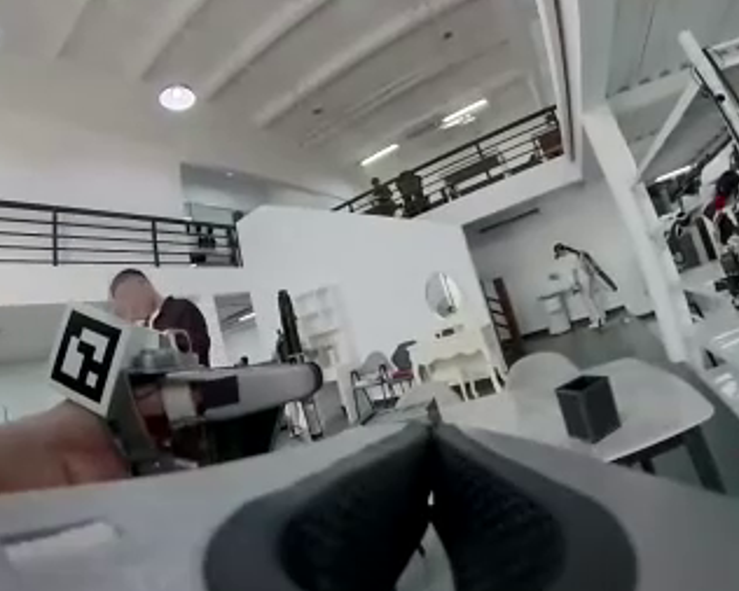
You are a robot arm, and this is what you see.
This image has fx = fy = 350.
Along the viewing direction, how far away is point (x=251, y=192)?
7.45 m.

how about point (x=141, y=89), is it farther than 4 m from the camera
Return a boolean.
True

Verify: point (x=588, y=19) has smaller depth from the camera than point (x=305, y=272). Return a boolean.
True

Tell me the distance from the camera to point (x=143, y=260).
5.25 m.

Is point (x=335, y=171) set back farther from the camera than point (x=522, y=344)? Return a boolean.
True

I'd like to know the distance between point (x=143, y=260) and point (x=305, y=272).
2.59 m.

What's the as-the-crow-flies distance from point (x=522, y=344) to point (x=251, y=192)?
6.26 m.

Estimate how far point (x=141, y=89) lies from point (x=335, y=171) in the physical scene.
4.74 m.

